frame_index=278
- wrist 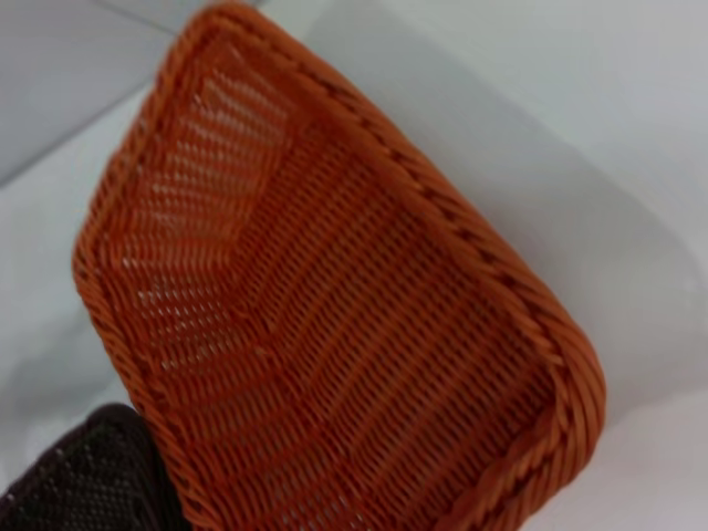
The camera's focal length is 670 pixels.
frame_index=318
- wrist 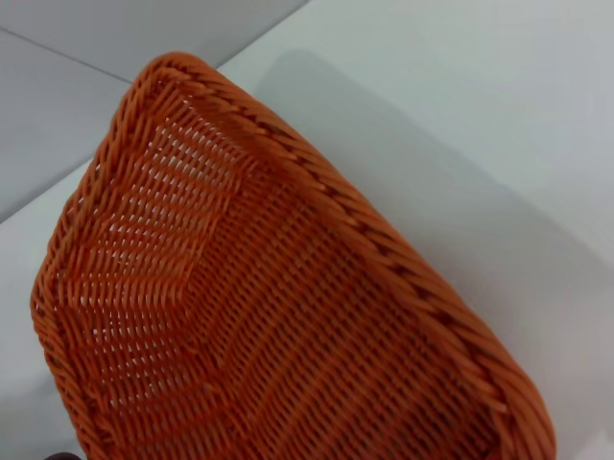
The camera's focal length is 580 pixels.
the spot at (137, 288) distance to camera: 47 cm
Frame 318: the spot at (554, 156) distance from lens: 34 cm
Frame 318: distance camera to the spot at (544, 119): 35 cm
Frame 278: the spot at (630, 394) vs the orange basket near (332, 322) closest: the spot at (630, 394)
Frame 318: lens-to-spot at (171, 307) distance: 47 cm
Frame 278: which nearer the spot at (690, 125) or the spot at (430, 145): the spot at (690, 125)
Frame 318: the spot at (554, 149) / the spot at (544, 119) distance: 2 cm
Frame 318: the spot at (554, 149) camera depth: 34 cm
